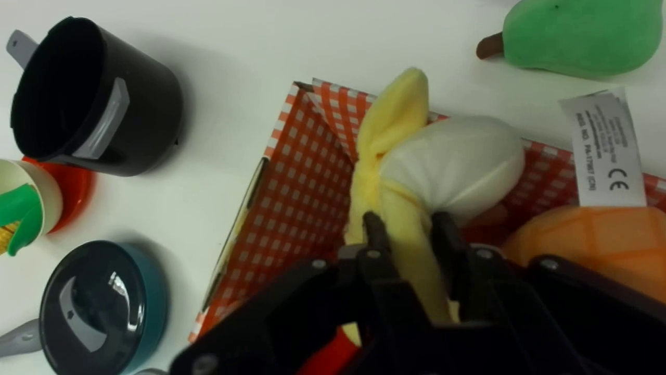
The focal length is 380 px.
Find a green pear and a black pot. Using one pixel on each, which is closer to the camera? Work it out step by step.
Green pear: at (581, 38), depth ≈ 22.4 cm
Black pot: at (98, 104), depth ≈ 26.5 cm
Comparison: 22.4 < 26.5
Answer: green pear
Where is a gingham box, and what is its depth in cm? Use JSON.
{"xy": [292, 214], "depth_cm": 23.9}
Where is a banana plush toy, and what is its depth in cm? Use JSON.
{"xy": [445, 165], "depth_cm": 15.5}
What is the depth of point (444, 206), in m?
0.156
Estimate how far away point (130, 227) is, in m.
0.354
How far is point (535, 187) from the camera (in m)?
0.195
